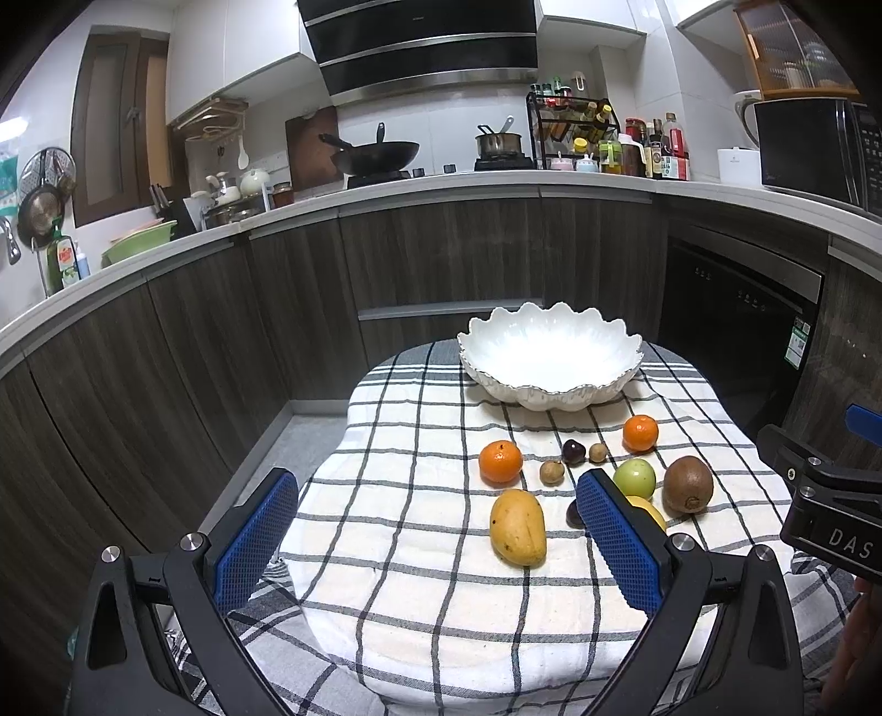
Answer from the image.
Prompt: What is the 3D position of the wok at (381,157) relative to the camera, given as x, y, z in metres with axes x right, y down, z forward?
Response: -0.192, -0.743, 0.983

